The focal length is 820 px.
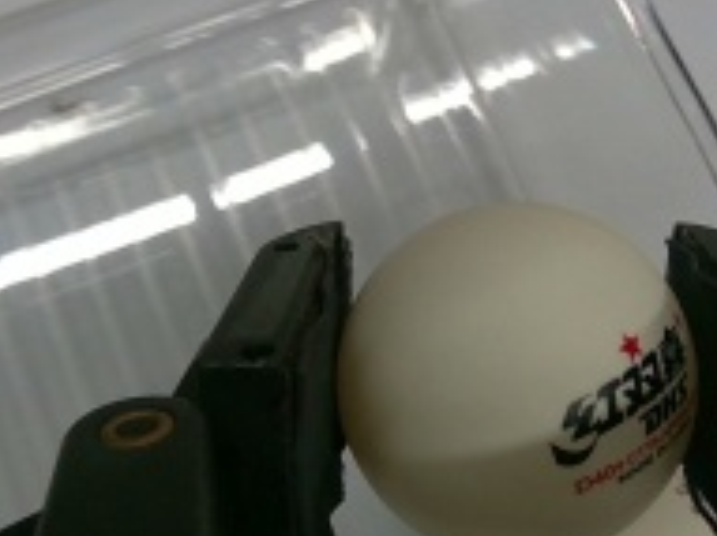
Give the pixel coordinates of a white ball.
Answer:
(508,376)

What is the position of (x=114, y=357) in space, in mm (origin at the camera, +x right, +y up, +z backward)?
(-49, -18, -170)

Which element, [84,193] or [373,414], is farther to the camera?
[84,193]

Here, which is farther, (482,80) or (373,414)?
(482,80)

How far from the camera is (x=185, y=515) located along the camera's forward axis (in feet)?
0.203

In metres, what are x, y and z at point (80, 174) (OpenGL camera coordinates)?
(-0.058, 0.020, -0.177)

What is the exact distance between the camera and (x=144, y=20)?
0.603 feet

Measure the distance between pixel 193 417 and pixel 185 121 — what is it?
11.7 cm

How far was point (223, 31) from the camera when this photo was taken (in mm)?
183

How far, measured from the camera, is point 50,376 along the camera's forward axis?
17.0 centimetres

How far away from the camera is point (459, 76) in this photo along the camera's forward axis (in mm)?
181

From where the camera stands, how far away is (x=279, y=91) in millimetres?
181

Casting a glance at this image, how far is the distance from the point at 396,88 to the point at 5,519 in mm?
119

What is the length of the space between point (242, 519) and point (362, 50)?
0.127m

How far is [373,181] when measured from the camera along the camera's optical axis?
0.580 ft

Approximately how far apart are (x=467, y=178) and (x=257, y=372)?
11.2 centimetres

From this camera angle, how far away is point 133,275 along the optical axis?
173mm
